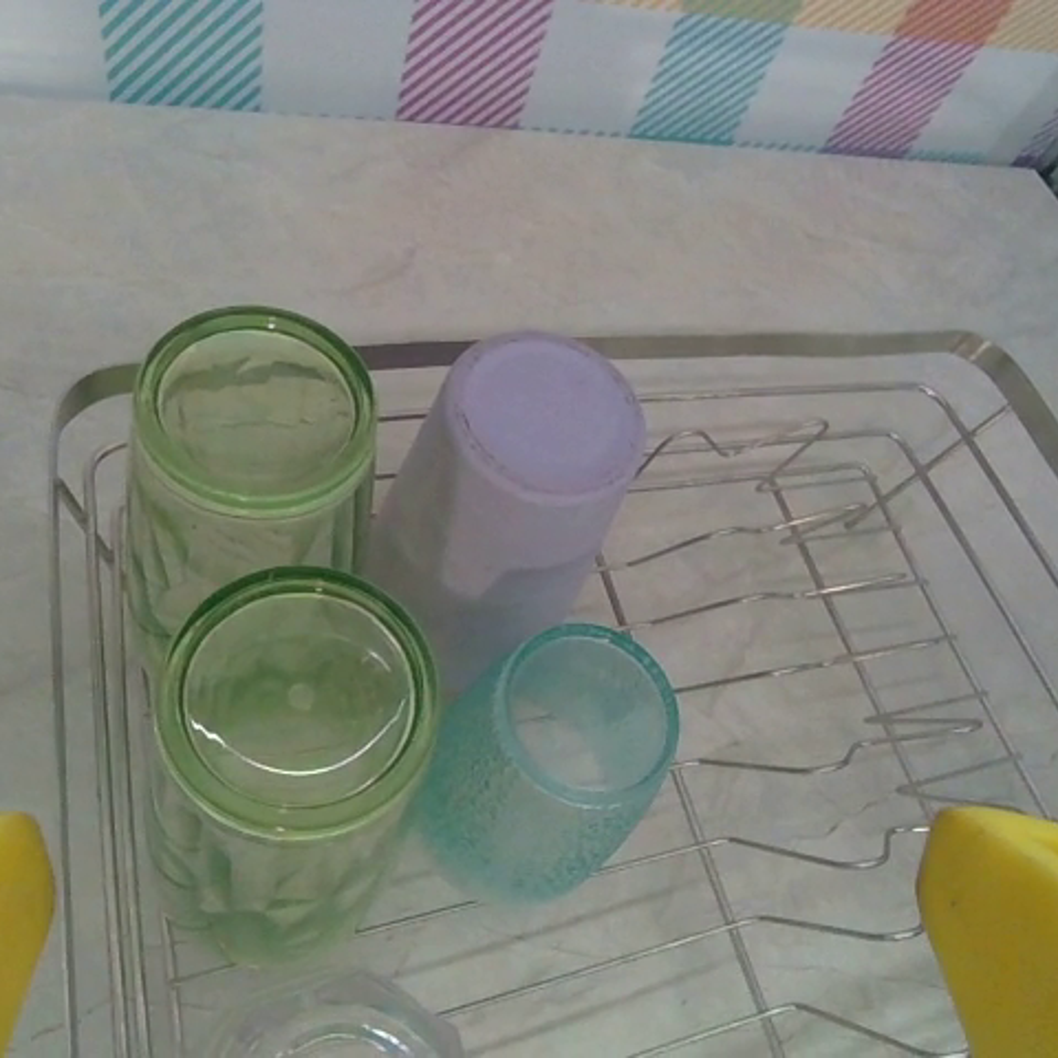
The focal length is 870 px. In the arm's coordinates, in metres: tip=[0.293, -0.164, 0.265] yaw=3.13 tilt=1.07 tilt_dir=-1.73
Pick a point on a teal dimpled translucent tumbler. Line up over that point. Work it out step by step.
Teal dimpled translucent tumbler: pixel (556, 750)
Spot straight below the gripper: (331, 995)
Gap right in the image ≈ 0.053 m
Gap up in the image ≈ 0.059 m
Image right, in the arm's axes = (cos(yaw), sin(yaw)) = (cos(3.13), sin(3.13)) = (-1.000, 0.012)
Image up, in the arm's axes = (-sin(yaw), cos(yaw)) = (-0.012, -1.000)
Move = gap right · image right + gap up · image up = 0.053 · (-1.000, 0.012) + 0.059 · (-0.012, -1.000) = (-0.054, -0.058) m
Goal = tip + move = (0.293, -0.164) + (-0.054, -0.058) = (0.239, -0.222) m
Distance to move = √((-0.054)² + (-0.058)²) = 0.079 m
Lined up before moving (within 0.02 m)? 0.079 ≥ 0.02, so no
